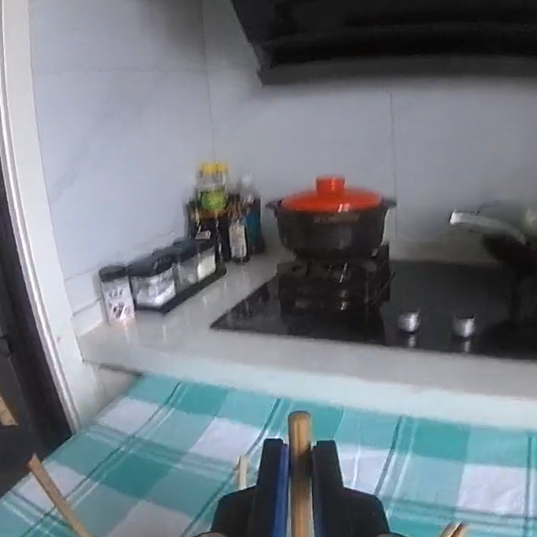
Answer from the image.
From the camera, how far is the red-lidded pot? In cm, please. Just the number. 81.0
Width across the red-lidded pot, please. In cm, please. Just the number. 20.2
